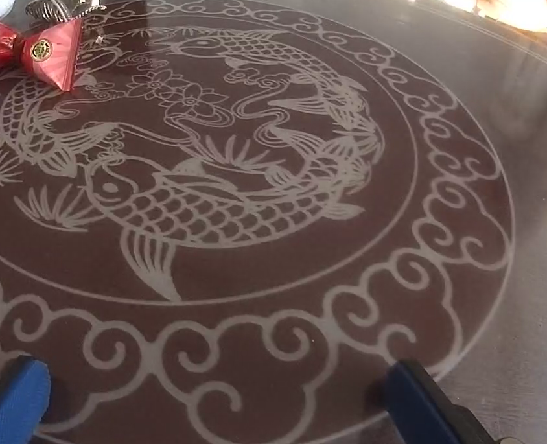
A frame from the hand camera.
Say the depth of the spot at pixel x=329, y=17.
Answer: 11.6 in
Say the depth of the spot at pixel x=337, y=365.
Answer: 4.6 in
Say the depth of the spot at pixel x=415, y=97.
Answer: 8.9 in
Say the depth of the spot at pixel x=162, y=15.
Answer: 10.7 in
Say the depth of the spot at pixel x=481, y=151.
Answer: 7.9 in
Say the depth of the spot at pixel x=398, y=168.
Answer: 7.1 in
